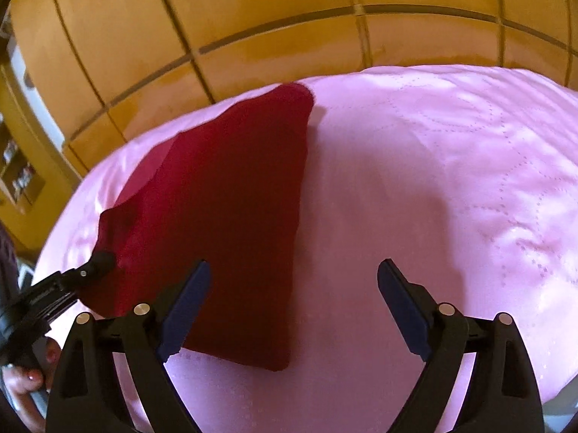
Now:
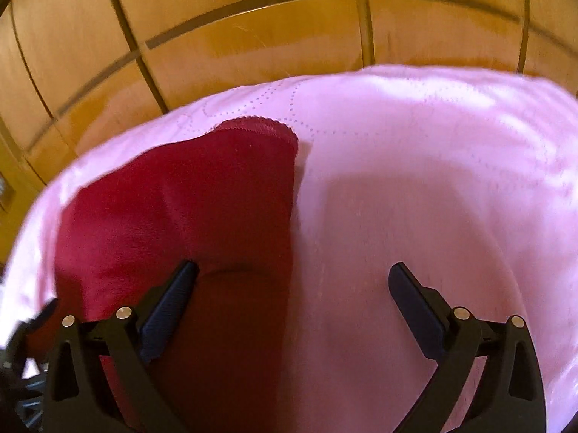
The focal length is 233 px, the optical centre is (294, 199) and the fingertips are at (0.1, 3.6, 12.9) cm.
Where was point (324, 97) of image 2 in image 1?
[331, 89]
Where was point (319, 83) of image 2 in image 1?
[328, 80]
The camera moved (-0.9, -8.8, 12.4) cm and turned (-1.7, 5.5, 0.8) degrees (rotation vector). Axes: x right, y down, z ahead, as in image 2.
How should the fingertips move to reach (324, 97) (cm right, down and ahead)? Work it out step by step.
In image 1: (331, 89)
Lens distortion: too large to triangulate
Depth by eye ≈ 25.8 cm
Right of the camera ≈ 3.6 cm
Down from the camera ≈ -12.1 cm
From the fingertips = (right, down, depth) − fingertips = (3.6, -12.1, 25.8) − (0.1, 3.6, 12.9) = (3.5, -15.7, 12.9) cm
If I closed now, would that point be between the fingertips? no
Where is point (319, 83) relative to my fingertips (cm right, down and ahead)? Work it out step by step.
In image 1: (328, 80)
Lens distortion: too large to triangulate
Depth by eye ≈ 28.4 cm
Right of the camera ≈ 3.4 cm
Down from the camera ≈ -15.5 cm
From the fingertips = (right, down, depth) − fingertips = (3.4, -15.5, 28.4) − (0.1, 3.6, 12.9) = (3.3, -19.1, 15.5) cm
If I closed now, would that point be between the fingertips? no
